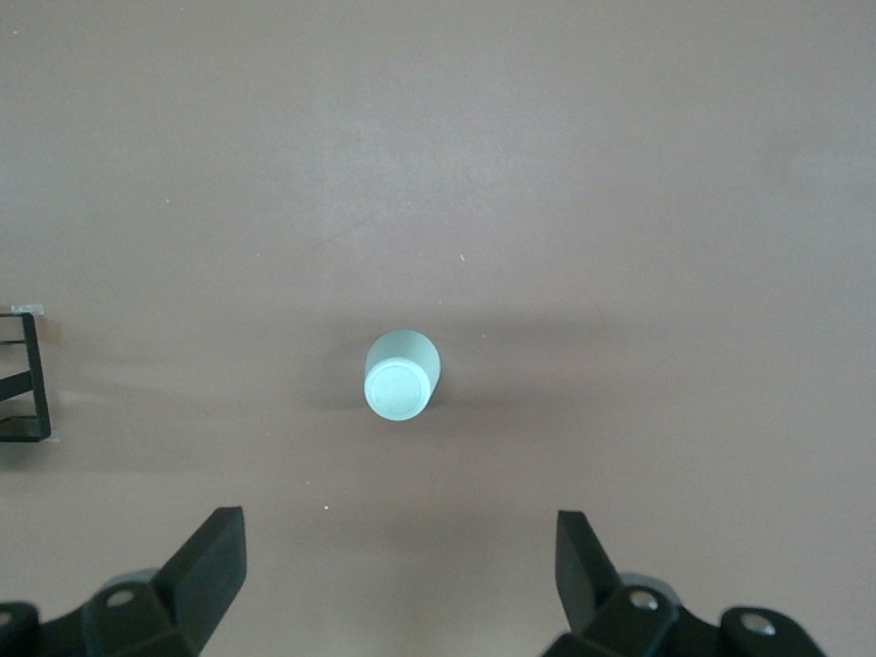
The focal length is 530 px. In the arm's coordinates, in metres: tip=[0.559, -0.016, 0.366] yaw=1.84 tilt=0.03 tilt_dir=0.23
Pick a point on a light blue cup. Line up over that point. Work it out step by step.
Light blue cup: pixel (403, 363)
Spot straight below the gripper: (427, 337)
Offset right in the picture ≈ -0.019 m
Offset up in the picture ≈ -0.009 m
Picture right, in the arm's axes = (cos(yaw), sin(yaw)) = (cos(1.84), sin(1.84)) = (-0.266, 0.964)
Picture up, in the arm's axes = (-sin(yaw), cos(yaw)) = (-0.964, -0.266)
Move = offset right × picture right + offset up × picture up = -0.019 × (-0.266, 0.964) + (-0.009) × (-0.964, -0.266) = (0.014, -0.016) m
Target = tip + move = (0.559, -0.016) + (0.014, -0.016) = (0.573, -0.032) m
Length of the move = √(0.014² + (-0.016)²) = 0.021 m
Lined up to begin with (within 0.02 m)? 0.021 ≥ 0.02, so no
